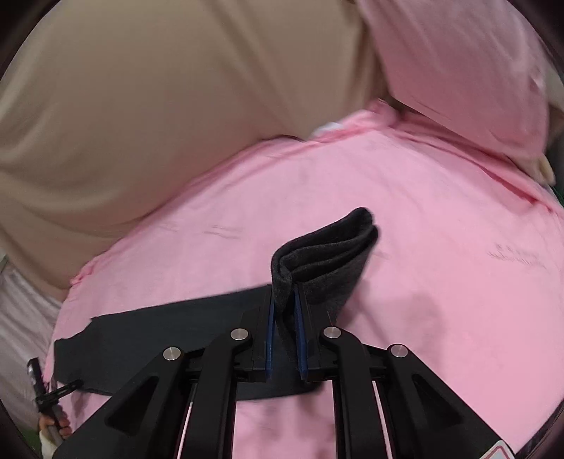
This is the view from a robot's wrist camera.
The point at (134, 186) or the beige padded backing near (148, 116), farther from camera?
The point at (134, 186)

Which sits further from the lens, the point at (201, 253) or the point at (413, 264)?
The point at (201, 253)

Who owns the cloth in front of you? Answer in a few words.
Can't tell from the photo.

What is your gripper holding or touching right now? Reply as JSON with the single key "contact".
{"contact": "dark fabric"}

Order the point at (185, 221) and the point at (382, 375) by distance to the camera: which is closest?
The point at (382, 375)

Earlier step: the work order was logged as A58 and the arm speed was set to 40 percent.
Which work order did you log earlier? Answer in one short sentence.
The work order was logged as A58.

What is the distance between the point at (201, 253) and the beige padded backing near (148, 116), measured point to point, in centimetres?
32.0cm

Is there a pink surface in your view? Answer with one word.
Yes

